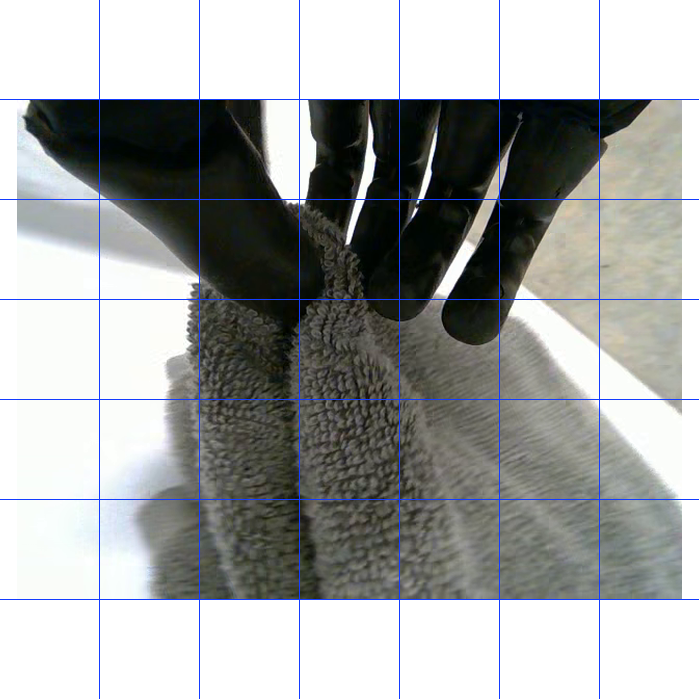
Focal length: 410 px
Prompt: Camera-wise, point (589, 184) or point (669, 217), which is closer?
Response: point (669, 217)

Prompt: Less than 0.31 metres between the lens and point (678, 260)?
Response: no

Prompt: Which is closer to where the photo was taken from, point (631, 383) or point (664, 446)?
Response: point (664, 446)

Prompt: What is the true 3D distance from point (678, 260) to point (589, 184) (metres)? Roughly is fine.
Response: roughly 0.19 metres

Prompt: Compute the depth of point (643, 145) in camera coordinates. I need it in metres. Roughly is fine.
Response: roughly 0.60 metres

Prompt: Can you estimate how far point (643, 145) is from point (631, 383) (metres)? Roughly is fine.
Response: roughly 0.35 metres

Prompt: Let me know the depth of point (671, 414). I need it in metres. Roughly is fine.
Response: roughly 0.53 metres

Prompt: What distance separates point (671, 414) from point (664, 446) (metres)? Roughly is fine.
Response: roughly 0.12 metres

